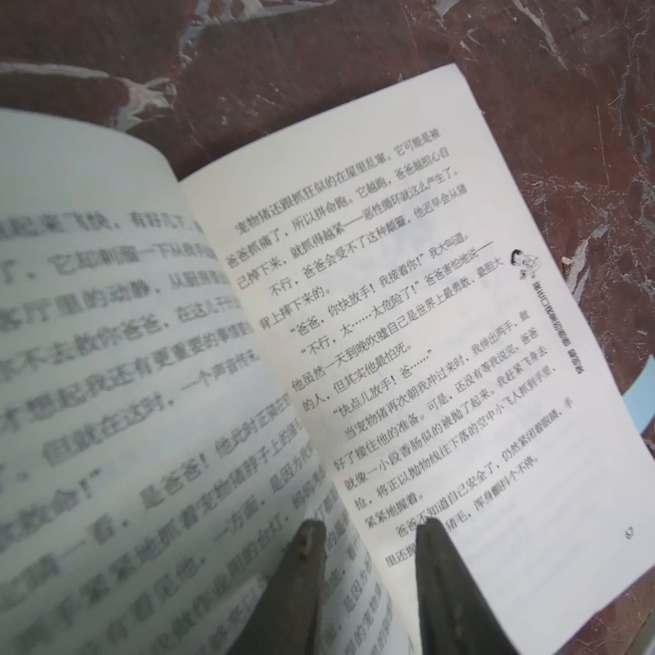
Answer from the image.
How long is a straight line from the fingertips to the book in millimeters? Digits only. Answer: 68
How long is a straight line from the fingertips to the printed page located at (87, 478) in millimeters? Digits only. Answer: 66
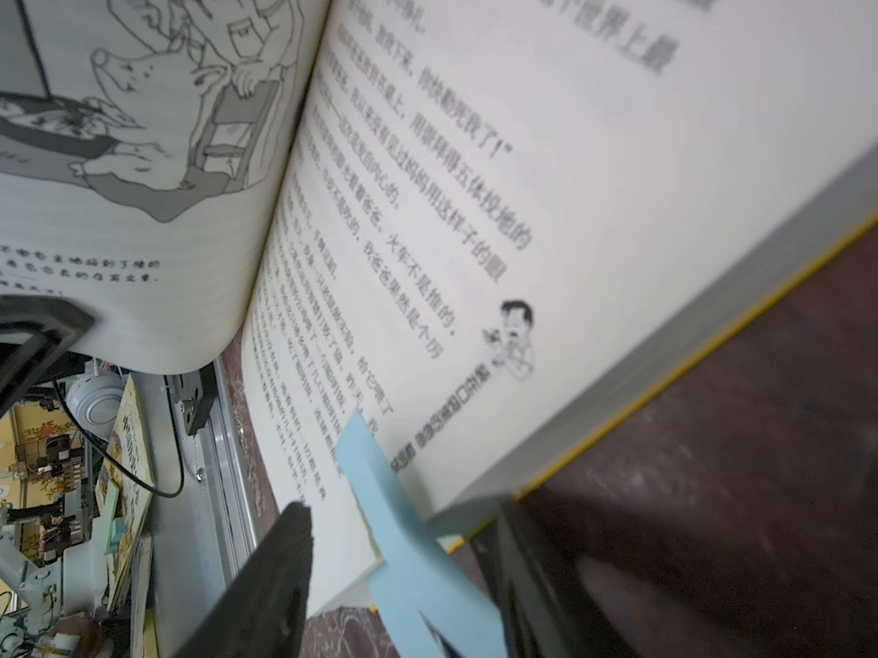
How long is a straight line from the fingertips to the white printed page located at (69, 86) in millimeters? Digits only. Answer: 120
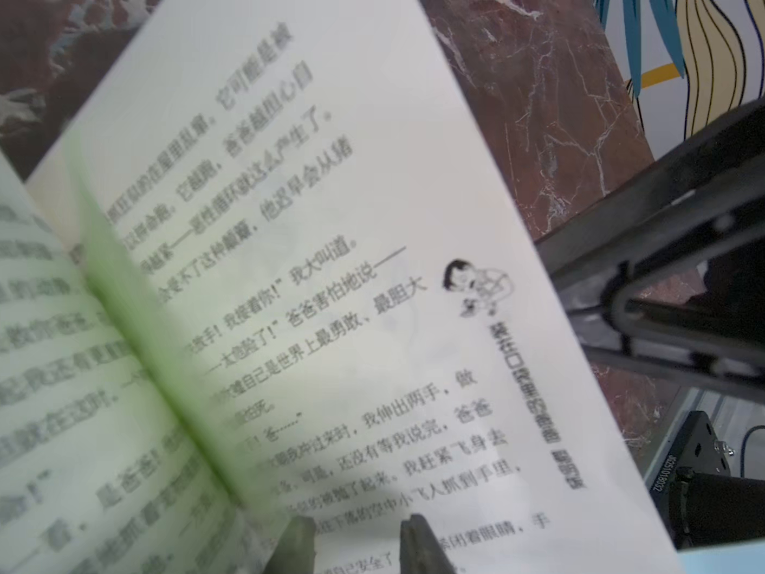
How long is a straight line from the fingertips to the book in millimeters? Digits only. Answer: 58
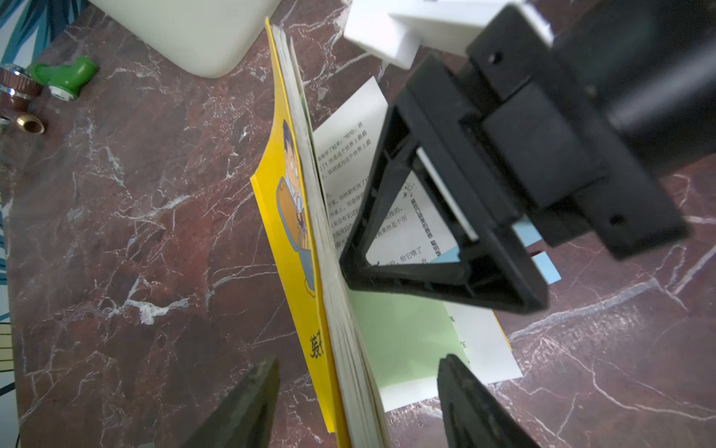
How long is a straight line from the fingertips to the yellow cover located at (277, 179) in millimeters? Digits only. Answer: 172
